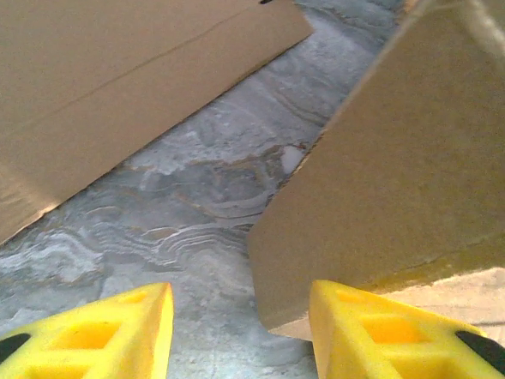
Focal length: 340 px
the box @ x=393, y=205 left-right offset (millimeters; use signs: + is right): 35
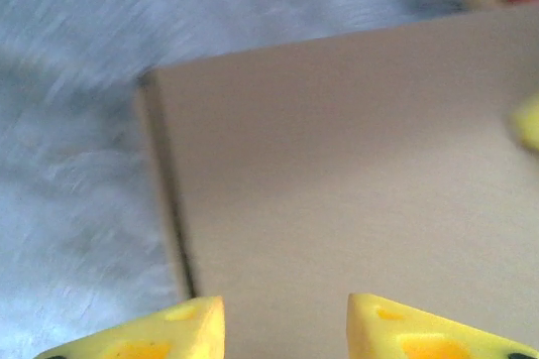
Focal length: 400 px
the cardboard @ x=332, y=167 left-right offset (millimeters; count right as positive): 19
